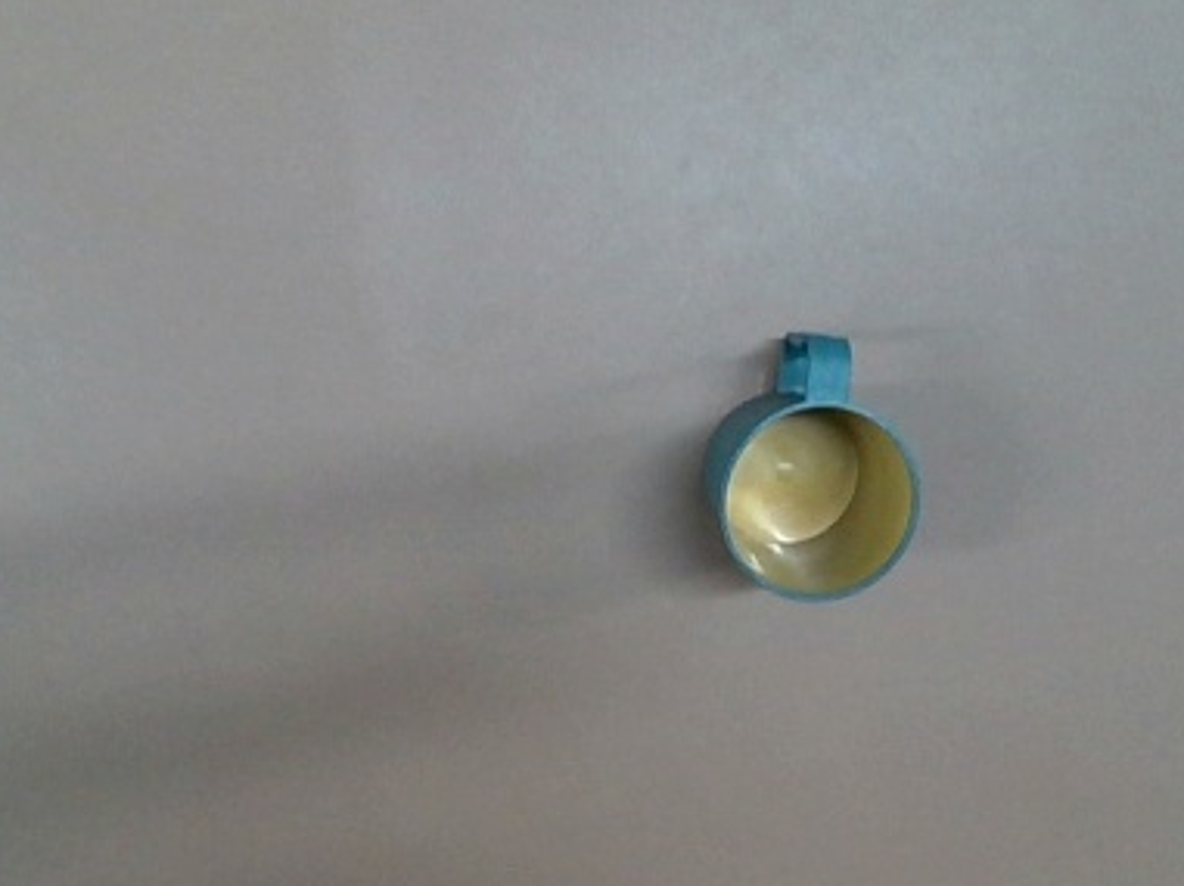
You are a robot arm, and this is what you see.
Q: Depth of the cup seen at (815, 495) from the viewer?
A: 58.1 cm
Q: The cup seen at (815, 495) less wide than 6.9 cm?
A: no
